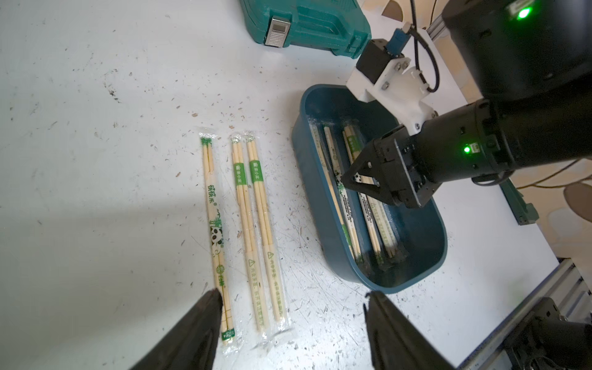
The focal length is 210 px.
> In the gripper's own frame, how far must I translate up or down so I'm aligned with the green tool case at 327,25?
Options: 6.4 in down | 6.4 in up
6.4 in up
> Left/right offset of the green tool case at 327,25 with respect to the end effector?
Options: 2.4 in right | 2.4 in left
2.4 in right
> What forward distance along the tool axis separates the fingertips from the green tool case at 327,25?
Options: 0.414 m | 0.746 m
0.414 m
